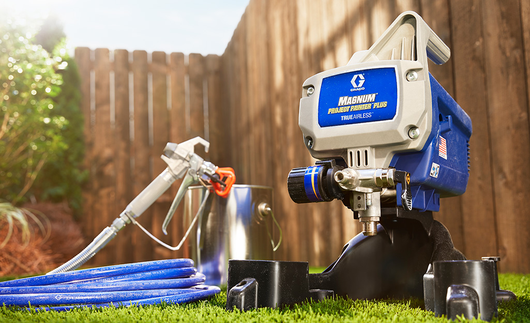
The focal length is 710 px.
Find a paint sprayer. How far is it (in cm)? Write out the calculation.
Position in the image: (381, 185)
Edges: (371, 297), (403, 14)
Apparent size = sqrt((403 - 371)**2 + (297 - 14)**2) = 285 px
True size ~ 40.6 cm
Distance from the camera = focal length * true size / apparent size = 710 * 40.6 / 285 = 101.1 cm
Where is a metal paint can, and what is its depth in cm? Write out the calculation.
Position in the image: (229, 228)
Edges: (192, 259), (272, 192)
Apparent size = sqrt((272 - 192)**2 + (259 - 192)**2) = 104 px
True size ~ 20.3 cm
Distance from the camera = focal length * true size / apparent size = 710 * 20.3 / 104 = 138.6 cm
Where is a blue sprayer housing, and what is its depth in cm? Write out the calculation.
Position in the image: (430, 155)
Edges: (423, 211), (452, 98)
Apparent size = sqrt((452 - 423)**2 + (211 - 98)**2) = 117 px
True size ~ 17.4 cm
Distance from the camera = focal length * true size / apparent size = 710 * 17.4 / 117 = 105.6 cm
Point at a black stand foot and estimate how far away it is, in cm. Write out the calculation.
Position in the image: (373, 272)
Edges: (229, 280), (494, 263)
Apparent size = sqrt((494 - 229)**2 + (280 - 263)**2) = 266 px
True size ~ 40.6 cm
Distance from the camera = focal length * true size / apparent size = 710 * 40.6 / 266 = 108.4 cm
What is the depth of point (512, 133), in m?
1.32
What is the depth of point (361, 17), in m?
1.77
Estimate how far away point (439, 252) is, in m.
1.04
